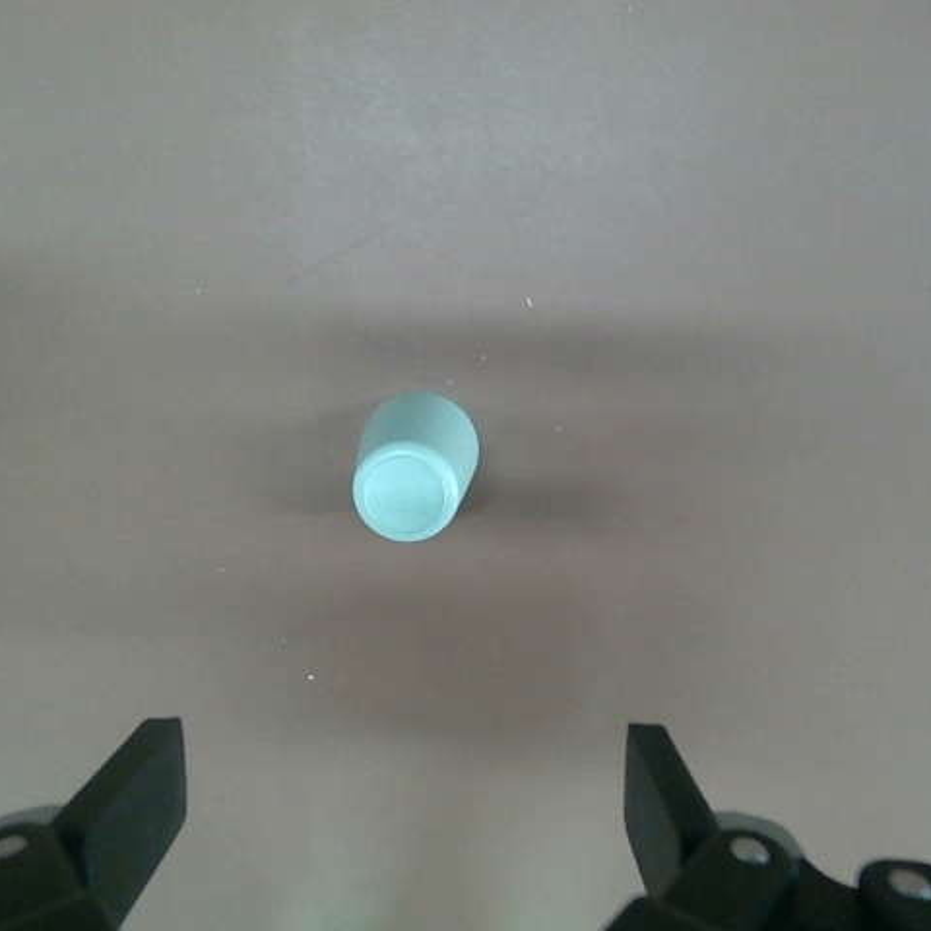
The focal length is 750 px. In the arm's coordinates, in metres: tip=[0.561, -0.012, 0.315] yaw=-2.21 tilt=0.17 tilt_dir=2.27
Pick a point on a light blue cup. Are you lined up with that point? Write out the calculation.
Light blue cup: at (421, 445)
Going straight down, the gripper lands at: (457, 439)
Error right in the picture ≈ -0.017 m
Error up in the picture ≈ 0.005 m
Picture right, in the arm's axes = (cos(yaw), sin(yaw)) = (cos(-2.21), sin(-2.21)) = (-0.597, -0.803)
Picture up, in the arm's axes = (-sin(yaw), cos(yaw)) = (0.803, -0.597)
Move = error right · picture right + error up · picture up = -0.017 · (-0.597, -0.803) + 0.005 · (0.803, -0.597) = (0.014, 0.011) m
Goal = tip + move = (0.561, -0.012) + (0.014, 0.011) = (0.575, -0.001) m
Distance to move = √(0.014² + 0.011²) = 0.018 m
Lined up (within 0.02 m)? 0.018 < 0.02, so yes
